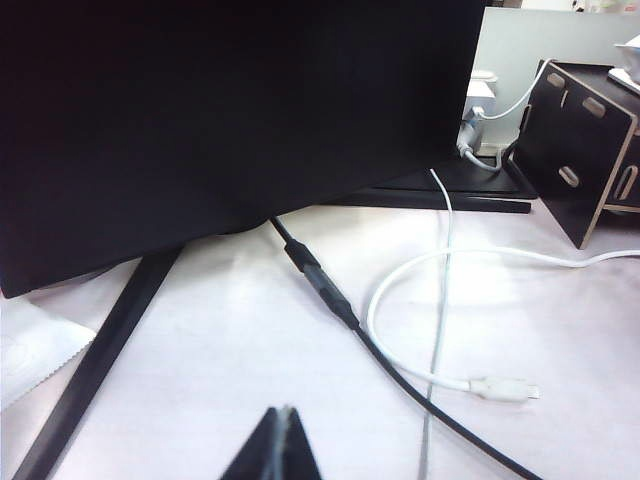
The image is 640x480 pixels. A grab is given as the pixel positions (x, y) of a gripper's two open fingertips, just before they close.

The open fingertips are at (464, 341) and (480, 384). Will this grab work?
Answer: No

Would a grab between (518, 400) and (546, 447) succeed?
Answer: No

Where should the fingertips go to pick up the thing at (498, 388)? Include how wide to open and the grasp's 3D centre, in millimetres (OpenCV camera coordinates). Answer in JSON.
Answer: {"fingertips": [[487, 369], [505, 418]], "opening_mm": 34, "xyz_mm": [98, 88, 266]}

